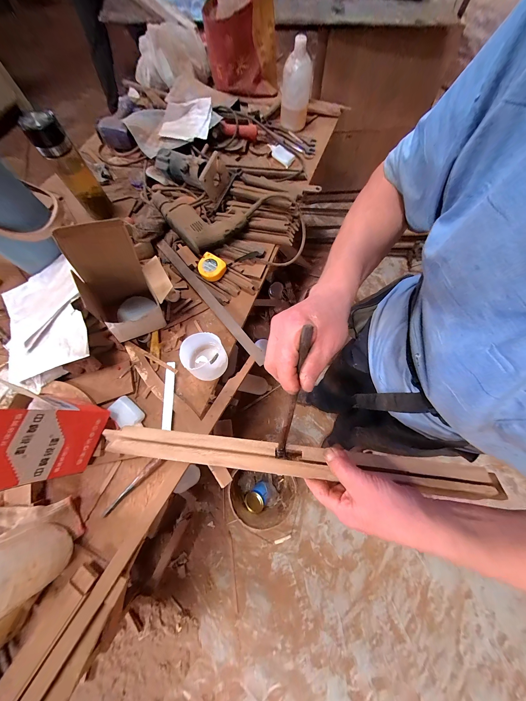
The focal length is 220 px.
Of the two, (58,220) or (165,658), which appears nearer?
(58,220)

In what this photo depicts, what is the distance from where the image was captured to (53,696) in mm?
367

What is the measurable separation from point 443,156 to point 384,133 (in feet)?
5.649

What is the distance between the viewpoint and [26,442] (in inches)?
13.32

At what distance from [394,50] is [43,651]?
2264 mm

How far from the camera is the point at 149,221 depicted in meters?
0.583

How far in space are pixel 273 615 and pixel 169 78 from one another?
83.02 inches

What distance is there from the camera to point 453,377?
23.8 centimetres

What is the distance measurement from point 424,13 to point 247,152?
1287mm

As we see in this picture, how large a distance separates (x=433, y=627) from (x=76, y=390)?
1.566 meters

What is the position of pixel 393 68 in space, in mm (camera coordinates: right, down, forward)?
(657, -1421, 1128)

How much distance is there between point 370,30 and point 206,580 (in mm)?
2566

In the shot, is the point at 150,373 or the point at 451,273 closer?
the point at 451,273

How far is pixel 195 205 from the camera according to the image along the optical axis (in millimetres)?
643

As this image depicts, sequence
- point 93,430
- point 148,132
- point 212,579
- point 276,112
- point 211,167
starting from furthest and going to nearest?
1. point 212,579
2. point 276,112
3. point 148,132
4. point 211,167
5. point 93,430

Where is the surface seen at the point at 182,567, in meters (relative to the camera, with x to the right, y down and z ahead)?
(-0.350, 0.946, 0.978)

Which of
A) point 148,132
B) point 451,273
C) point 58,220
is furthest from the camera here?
point 148,132

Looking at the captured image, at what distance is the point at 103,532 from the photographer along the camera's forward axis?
1.430ft

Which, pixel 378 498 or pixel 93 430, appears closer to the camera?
pixel 378 498

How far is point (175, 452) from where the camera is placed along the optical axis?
0.296 meters

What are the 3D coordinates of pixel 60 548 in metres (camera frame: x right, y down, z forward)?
(-0.346, 0.338, 0.383)

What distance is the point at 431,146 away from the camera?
0.232 m

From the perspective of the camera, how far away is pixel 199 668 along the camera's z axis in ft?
2.870
